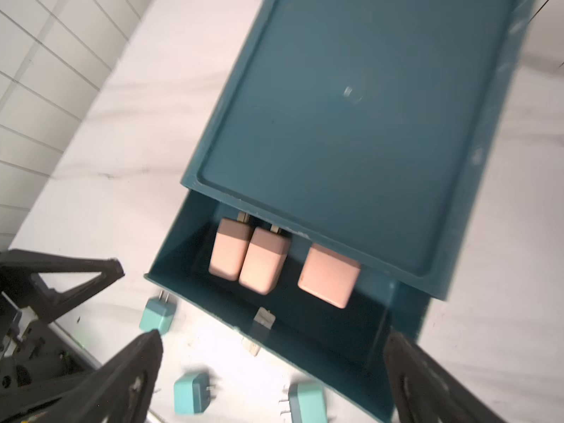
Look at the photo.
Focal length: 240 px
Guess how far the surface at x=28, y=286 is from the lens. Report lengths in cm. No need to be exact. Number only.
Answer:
15
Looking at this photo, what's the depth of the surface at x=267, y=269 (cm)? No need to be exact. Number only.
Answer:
20
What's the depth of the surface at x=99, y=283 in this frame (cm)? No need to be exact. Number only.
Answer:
20
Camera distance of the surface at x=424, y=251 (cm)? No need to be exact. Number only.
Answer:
15
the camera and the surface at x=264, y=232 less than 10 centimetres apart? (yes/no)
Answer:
no
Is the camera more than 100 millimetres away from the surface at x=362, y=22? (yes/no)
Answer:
yes
